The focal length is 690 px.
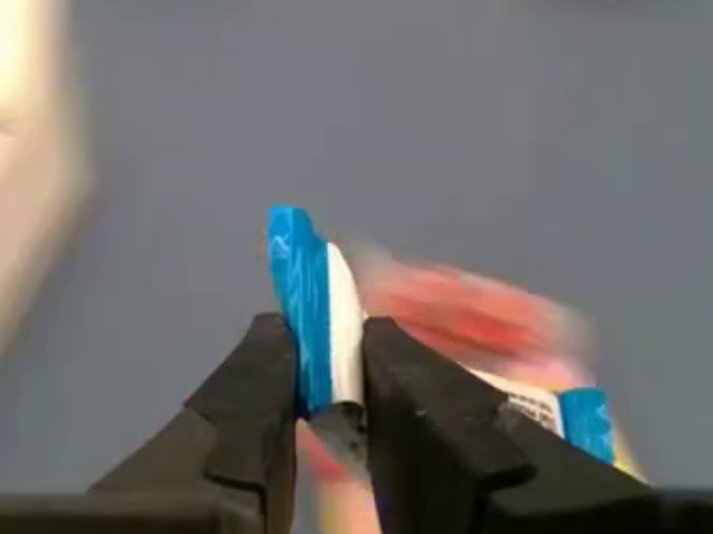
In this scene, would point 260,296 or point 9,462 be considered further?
point 260,296

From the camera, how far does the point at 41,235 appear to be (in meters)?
0.205

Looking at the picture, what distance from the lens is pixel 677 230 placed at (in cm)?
24.1

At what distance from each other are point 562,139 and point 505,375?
104mm

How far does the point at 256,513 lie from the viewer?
0.055 m

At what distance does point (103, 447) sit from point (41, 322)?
0.158 ft

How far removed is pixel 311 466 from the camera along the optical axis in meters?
0.186

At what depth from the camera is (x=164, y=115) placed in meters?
0.260

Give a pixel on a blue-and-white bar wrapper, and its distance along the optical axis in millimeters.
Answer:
(296,286), 101 millimeters

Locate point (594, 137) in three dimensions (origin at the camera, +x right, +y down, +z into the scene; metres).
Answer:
(0.086, -0.048, 0.265)

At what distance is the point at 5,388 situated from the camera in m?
0.191

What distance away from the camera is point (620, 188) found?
0.251 meters

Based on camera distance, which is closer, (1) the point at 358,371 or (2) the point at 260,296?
(1) the point at 358,371

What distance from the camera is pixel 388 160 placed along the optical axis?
252mm

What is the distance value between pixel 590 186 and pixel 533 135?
29 mm

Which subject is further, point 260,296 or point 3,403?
point 260,296

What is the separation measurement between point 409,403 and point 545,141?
0.668 ft

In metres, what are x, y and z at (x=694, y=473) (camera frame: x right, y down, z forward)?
(0.087, 0.053, 0.194)
